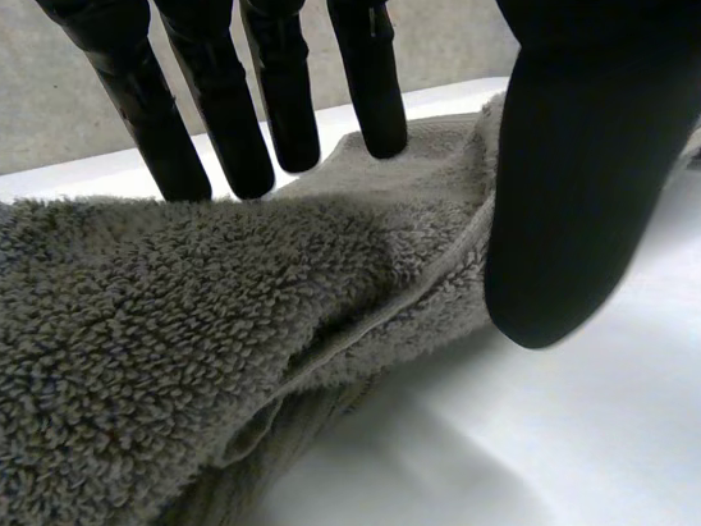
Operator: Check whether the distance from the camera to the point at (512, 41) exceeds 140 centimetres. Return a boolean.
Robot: false
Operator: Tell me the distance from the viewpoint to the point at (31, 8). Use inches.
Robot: 22.1 inches
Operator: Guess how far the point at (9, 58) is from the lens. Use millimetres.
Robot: 565 millimetres
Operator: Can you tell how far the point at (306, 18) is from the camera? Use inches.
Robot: 28.9 inches
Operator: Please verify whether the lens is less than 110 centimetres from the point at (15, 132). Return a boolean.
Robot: true
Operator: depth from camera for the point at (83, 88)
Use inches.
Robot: 24.1 inches
